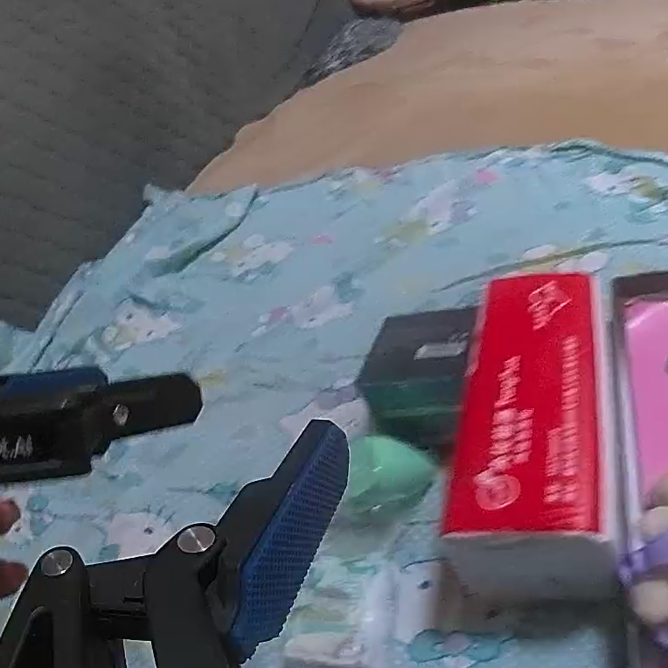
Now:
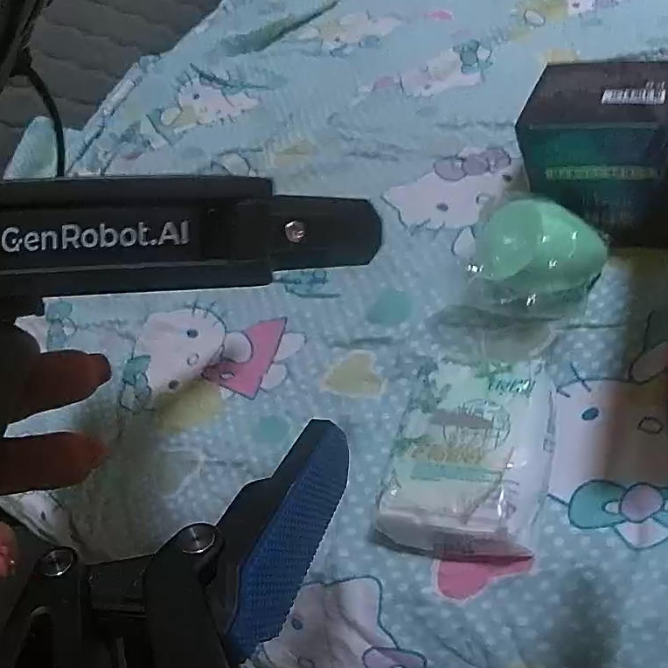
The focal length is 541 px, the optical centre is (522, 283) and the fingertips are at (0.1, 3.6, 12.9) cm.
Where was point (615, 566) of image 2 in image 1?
out of view
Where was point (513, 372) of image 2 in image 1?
[367, 559]
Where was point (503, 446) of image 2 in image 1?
[357, 609]
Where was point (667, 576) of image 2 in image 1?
out of view
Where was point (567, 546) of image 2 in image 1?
out of view
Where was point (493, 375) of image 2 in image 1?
[353, 563]
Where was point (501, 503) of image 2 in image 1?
[356, 645]
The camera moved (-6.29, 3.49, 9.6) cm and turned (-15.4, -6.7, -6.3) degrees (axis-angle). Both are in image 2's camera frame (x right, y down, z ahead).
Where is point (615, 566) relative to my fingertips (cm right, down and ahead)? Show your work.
Match in image 1: out of view, so can't triangulate
Depth by eye ≈ 16.6 cm
Right of the camera ≈ 3.2 cm
Down from the camera ≈ 9.7 cm
Offset = (right, down, depth) - fingertips = (3.2, 9.7, 16.6) - (0.1, 3.6, 12.9) = (3.1, 6.1, 3.7) cm
If I closed now, would that point be between the fingertips? no
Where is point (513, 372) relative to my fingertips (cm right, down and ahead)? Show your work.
Match in image 1: (367, 559)
Lens distortion: too large to triangulate
Depth by eye ≈ 21.0 cm
Right of the camera = (x - centre x) * depth / focal length = (513 - 522) * 21.0 / 541 = -0.3 cm
Down from the camera = (y - centre y) * depth / focal length = (372 - 283) * 21.0 / 541 = 3.5 cm
Offset = (right, down, depth) - fingertips = (-0.3, 3.5, 21.0) - (0.1, 3.6, 12.9) = (-0.4, -0.1, 8.1) cm
If I closed now, would that point be between the fingertips? no
